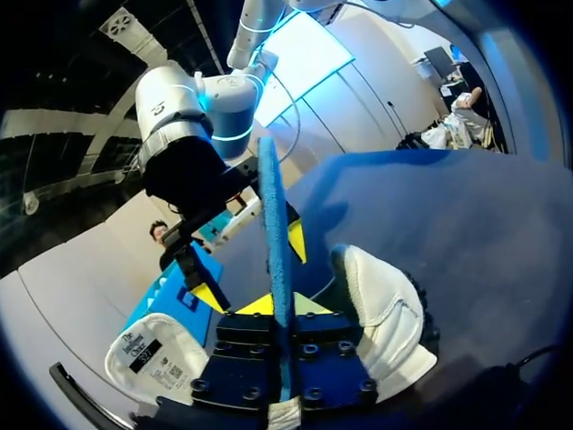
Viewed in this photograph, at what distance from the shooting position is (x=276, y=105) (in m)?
1.51

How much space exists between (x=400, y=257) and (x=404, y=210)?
9.4 centimetres

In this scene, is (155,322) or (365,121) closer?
(155,322)

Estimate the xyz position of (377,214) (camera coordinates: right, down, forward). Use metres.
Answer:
(0.156, -0.002, 0.303)

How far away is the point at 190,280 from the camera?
0.599 feet

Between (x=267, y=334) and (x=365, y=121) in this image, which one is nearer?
(x=267, y=334)

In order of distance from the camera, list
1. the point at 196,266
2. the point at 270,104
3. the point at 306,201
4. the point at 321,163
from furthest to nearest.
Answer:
the point at 270,104 → the point at 321,163 → the point at 306,201 → the point at 196,266

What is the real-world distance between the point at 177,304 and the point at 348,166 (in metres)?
0.62

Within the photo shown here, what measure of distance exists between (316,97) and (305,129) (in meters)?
0.40

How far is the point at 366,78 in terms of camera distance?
67.60 inches

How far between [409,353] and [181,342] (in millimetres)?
162

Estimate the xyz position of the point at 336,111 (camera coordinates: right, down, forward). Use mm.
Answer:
(548, -1149, 1861)

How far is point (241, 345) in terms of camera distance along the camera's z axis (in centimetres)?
6.8

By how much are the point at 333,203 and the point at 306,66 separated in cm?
143.8

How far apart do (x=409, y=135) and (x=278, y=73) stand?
164.3cm

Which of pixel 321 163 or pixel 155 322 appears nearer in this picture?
pixel 155 322

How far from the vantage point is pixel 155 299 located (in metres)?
0.29

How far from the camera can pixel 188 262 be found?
0.623 feet

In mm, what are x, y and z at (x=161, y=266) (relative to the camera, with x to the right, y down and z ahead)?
(-1176, 480, 1486)

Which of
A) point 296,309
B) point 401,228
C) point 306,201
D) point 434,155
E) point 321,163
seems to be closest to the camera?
point 296,309

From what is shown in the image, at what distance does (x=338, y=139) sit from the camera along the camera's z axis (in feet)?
6.51

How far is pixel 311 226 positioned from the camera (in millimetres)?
442

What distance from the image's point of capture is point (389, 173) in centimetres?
37.8
